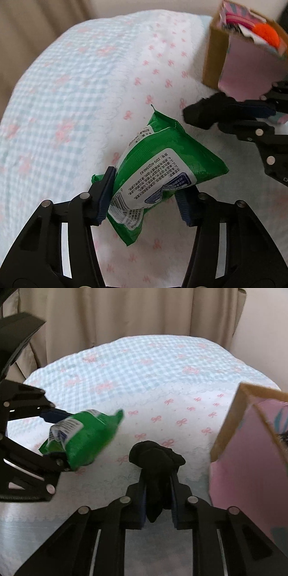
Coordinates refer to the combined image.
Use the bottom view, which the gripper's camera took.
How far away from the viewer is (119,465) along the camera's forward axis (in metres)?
0.15

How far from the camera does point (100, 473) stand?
0.483 ft

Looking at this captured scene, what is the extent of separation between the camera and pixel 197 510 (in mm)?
62

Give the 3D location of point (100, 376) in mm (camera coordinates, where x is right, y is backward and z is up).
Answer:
(-105, -294, 130)

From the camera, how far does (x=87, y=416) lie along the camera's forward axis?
0.13 metres

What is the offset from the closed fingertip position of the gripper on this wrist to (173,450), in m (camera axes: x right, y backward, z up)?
(0.022, -0.033, 0.022)

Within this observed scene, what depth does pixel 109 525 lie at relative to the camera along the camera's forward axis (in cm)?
5.5

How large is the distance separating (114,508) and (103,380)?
27.9 cm

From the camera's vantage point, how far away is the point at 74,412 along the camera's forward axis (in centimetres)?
22.4

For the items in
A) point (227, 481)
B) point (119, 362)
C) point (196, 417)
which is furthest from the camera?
point (119, 362)

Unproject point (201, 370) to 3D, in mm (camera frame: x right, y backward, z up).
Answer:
(138, -297, 156)

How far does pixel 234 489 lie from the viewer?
0.08 meters

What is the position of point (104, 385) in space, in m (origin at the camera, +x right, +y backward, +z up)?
(-0.086, -0.271, 0.100)

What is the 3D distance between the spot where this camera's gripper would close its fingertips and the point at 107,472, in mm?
60

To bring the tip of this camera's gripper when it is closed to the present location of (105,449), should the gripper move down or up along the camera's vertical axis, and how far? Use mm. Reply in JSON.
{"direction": "up", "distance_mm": 21}

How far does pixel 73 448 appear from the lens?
0.11 metres

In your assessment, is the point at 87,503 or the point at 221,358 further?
the point at 221,358

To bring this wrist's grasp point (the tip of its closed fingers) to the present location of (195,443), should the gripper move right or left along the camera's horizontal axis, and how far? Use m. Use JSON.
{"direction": "right", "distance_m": 0.052}

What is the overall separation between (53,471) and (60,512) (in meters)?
0.07

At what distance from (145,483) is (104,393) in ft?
0.67

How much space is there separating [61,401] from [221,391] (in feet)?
1.11

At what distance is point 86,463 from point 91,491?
39mm

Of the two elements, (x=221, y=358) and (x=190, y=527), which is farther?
(x=221, y=358)

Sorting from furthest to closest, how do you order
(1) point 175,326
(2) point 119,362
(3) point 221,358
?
(1) point 175,326
(3) point 221,358
(2) point 119,362

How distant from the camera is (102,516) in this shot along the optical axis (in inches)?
2.61

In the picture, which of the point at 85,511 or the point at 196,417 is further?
the point at 196,417

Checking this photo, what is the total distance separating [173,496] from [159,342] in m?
0.46
